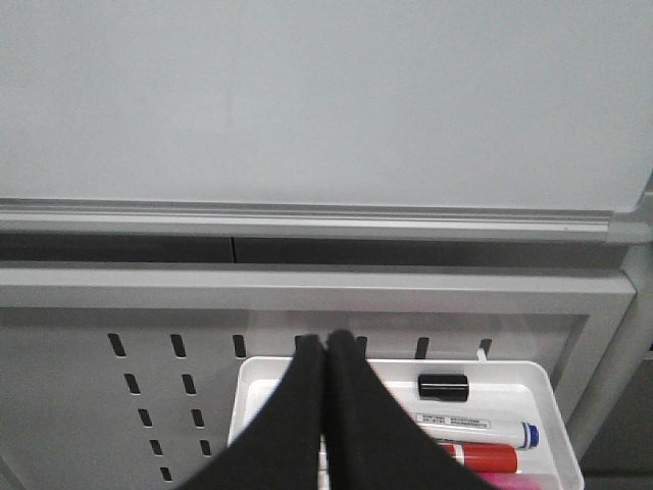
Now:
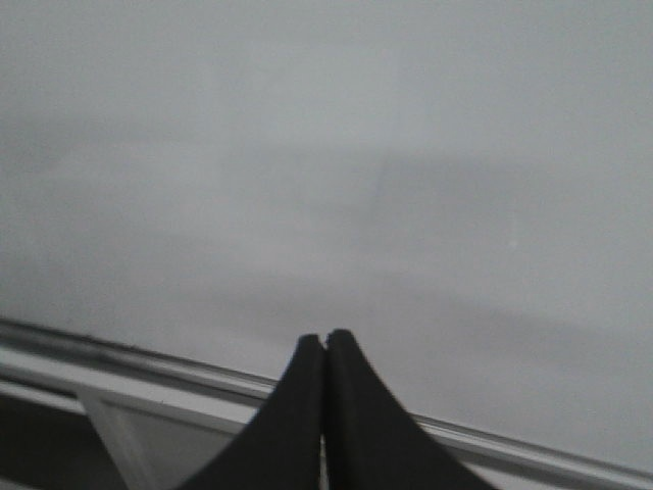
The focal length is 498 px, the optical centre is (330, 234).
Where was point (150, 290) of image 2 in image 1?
out of view
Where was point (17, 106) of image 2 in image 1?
out of view
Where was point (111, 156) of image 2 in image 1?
out of view
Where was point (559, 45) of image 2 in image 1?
out of view
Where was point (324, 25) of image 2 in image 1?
out of view
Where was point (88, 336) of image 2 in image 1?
out of view
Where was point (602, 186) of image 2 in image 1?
out of view
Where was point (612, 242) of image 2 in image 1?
out of view
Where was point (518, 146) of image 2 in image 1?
out of view
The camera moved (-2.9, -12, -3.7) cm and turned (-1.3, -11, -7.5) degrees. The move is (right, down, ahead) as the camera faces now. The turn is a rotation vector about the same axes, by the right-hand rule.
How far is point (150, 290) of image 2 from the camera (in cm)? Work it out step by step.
Match in image 1: out of view, so can't triangulate
Estimated depth ≈ 28.2 cm
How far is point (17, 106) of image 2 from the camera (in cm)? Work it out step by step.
Match in image 1: out of view, so can't triangulate
Estimated depth ≈ 22.7 cm
